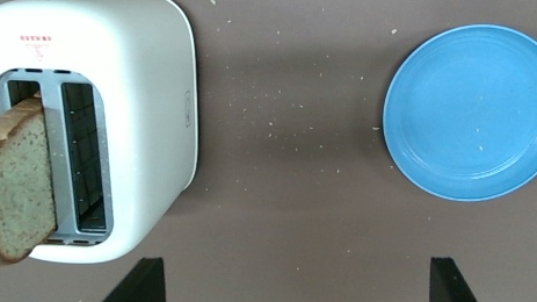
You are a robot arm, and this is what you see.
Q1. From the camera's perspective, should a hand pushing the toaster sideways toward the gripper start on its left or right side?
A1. left

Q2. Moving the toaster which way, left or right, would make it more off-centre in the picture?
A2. left

